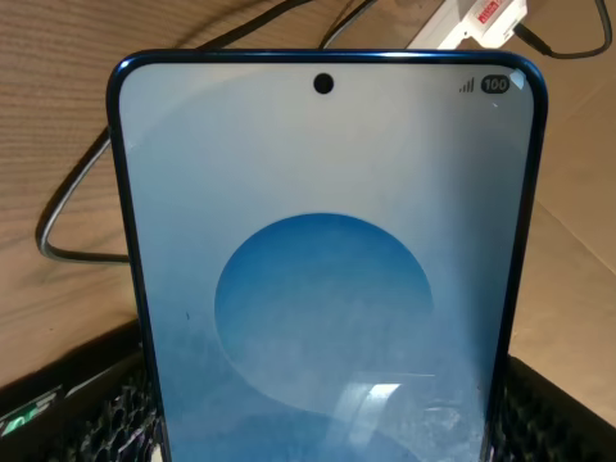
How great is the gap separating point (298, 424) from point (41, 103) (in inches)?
6.04

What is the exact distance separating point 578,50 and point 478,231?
2.588 ft

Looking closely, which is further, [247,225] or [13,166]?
[13,166]

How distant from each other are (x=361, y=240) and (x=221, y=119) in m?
0.033

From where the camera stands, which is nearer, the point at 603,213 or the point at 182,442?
the point at 182,442

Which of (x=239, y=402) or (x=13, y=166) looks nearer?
(x=239, y=402)

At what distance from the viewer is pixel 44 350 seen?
1.130ft

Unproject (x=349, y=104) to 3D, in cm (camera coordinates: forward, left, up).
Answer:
(6.9, -0.7, 2.1)

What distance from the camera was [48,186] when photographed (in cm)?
20.1

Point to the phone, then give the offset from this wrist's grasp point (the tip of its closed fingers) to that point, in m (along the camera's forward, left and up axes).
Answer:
(326, 257), offset (-0.017, 0.000, 0.029)

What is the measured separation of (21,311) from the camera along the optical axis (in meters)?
0.271

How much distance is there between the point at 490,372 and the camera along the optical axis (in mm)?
82

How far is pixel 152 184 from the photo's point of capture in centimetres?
7.6

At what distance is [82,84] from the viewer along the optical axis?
0.555 ft

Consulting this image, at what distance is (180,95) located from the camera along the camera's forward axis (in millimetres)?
71

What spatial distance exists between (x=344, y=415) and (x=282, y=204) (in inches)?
1.86

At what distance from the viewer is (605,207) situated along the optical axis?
69.1 centimetres

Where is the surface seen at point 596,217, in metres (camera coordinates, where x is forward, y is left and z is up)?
(0.702, -0.506, 0.024)
